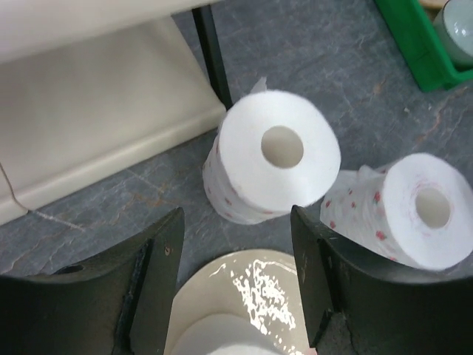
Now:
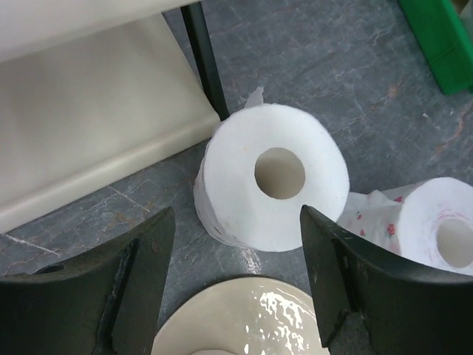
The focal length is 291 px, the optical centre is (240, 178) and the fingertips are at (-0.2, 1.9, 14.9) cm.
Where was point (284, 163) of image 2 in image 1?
[286, 140]
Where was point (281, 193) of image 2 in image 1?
[283, 164]
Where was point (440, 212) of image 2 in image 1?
[418, 182]
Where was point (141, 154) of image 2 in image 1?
[156, 141]
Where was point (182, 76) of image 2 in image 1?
[191, 73]
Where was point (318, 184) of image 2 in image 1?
[315, 157]
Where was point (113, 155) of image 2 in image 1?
[130, 142]
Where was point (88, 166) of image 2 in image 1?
[108, 150]
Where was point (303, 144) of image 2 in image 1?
[301, 123]
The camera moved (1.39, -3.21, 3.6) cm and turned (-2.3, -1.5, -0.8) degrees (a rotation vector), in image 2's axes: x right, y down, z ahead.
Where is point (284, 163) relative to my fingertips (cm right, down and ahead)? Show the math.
Match in image 1: (286, 140)
Lens distortion: small
Corrected for the turn = (286, 140) rotated by (2.3, 1.5, 0.8) degrees = (295, 129)
Disparity in y = 129 - 163 = -34 px
Pixels from centre = 129 - 178 = -49 px
Depth = (focal length * move down - pixels from centre * move ahead) / disparity = (291 * (-3.21) - (-49) * 3.6) / (-34) = (-934.11 - (-176.4)) / (-34) = -757.71 / (-34) = 22.3 cm
Right of the camera = (x - centre x) * depth / focal length = (284 - 240) * 22.3 / 291 = 3.4 cm
Down from the camera = (y - centre y) * depth / focal length = (163 - 178) * 22.3 / 291 = -1.1 cm
Offset = (right, down, depth) - fingertips = (3.4, -1.1, 22.3) - (-0.2, 1.9, 14.9) = (3.6, -3.0, 7.4) cm
Would the fingertips close on that exact spot? no
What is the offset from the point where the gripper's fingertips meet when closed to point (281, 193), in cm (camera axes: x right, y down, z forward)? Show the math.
Match in image 1: (283, 164)
Lens distortion: small
Corrected for the turn = (283, 164) rotated by (2.3, 1.5, 0.8) degrees = (291, 153)
Disparity in y = 153 - 193 = -40 px
Pixels from centre = 153 - 178 = -25 px
Depth = (focal length * move down - pixels from centre * move ahead) / disparity = (291 * (-3.21) - (-25) * 3.6) / (-40) = (-934.11 - (-90)) / (-40) = -844.11 / (-40) = 21.1 cm
Right of the camera = (x - centre x) * depth / focal length = (281 - 240) * 21.1 / 291 = 3.0 cm
Down from the camera = (y - centre y) * depth / focal length = (193 - 178) * 21.1 / 291 = 1.1 cm
Offset = (right, down, depth) - fingertips = (3.0, 1.1, 21.1) - (-0.2, 1.9, 14.9) = (3.2, -0.8, 6.2) cm
Would the fingertips close on that exact spot? no
